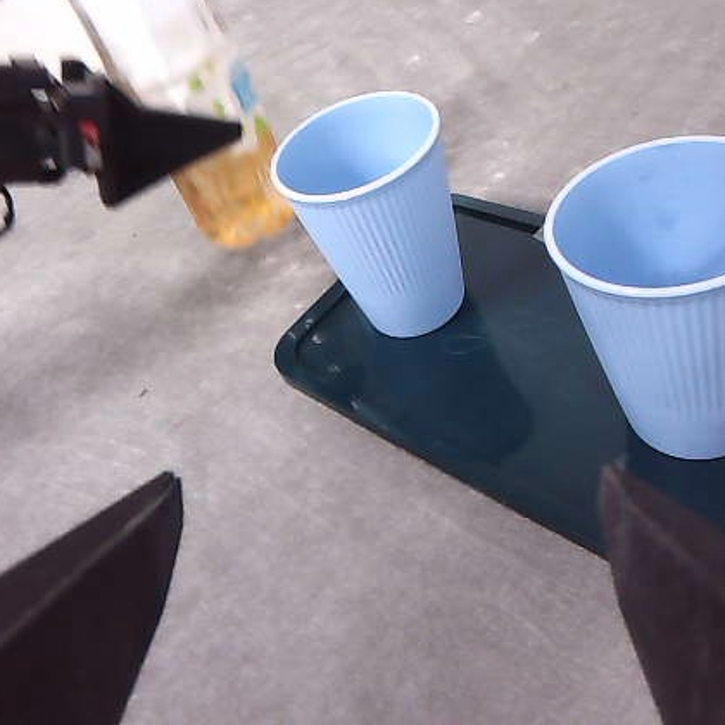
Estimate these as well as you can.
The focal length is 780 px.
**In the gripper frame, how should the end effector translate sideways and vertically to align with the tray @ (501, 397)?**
Shift 2.0 in right and 3.9 in down.

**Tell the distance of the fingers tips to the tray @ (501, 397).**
About 9.7 in straight-line.

